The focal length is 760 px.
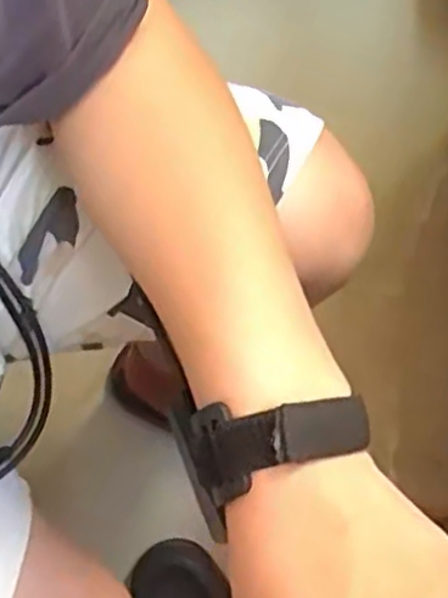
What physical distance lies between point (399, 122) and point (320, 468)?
0.915 metres

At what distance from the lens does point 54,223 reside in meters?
0.443

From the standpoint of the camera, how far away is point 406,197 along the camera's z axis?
1.105 metres

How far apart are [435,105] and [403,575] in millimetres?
912

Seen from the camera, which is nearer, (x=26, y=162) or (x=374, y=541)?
(x=374, y=541)

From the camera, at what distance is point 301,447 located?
0.956 ft

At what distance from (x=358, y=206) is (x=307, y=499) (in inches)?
7.56

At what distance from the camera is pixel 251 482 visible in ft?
0.969

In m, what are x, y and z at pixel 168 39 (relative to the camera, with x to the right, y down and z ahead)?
(-0.028, -0.130, 0.373)

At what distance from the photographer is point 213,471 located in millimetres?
305

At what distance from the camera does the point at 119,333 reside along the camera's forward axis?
471 mm

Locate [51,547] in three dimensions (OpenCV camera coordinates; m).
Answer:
(-0.115, 0.165, 0.548)

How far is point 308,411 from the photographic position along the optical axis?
0.969ft

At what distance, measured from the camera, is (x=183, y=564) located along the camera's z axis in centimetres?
80.6

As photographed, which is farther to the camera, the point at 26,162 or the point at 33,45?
the point at 26,162

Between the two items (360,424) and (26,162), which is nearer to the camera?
(360,424)

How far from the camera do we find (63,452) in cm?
95.2

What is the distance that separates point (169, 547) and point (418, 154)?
0.642m

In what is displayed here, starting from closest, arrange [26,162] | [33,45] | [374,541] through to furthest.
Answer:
[374,541], [33,45], [26,162]

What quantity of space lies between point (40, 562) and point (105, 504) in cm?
40.1

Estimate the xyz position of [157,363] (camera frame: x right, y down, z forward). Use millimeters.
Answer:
(-63, 61, 760)

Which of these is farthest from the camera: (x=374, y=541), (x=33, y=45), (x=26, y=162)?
(x=26, y=162)

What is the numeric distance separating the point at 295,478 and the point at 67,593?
0.304 metres
